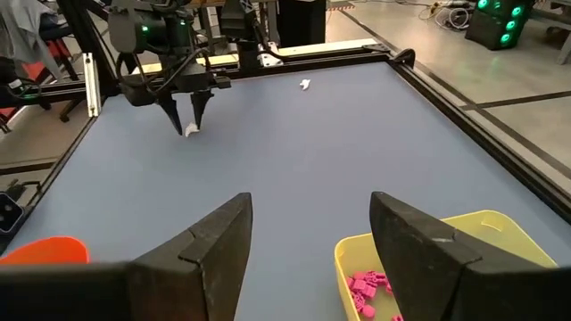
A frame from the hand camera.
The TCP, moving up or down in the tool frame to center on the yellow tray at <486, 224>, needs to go 12 cm down.
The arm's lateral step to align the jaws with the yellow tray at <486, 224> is 20 cm to the right.
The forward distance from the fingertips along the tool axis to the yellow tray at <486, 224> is 17 cm.
